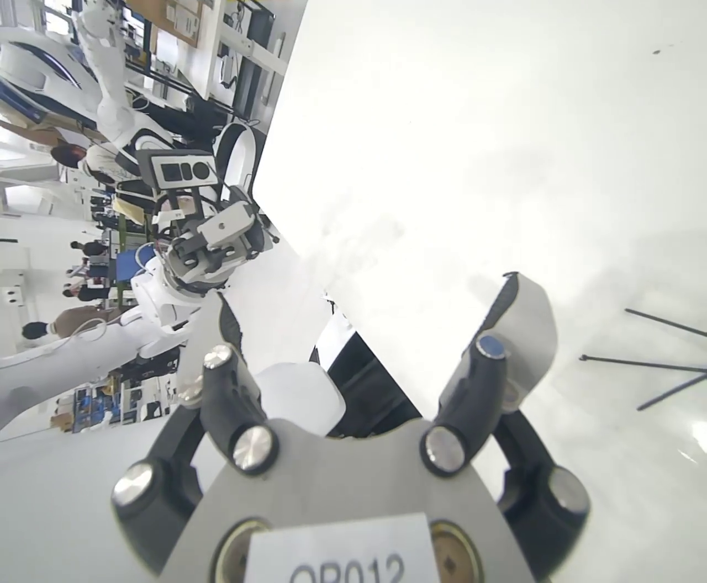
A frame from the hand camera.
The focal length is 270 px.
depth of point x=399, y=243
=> ~31.7 centimeters
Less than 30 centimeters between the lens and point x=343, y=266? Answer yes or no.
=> No
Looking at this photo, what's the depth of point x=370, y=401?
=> ~81.2 centimeters
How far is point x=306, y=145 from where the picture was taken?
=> ~45.6 centimeters
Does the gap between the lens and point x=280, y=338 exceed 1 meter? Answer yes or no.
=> Yes
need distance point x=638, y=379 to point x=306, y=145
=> ~51.4 centimeters
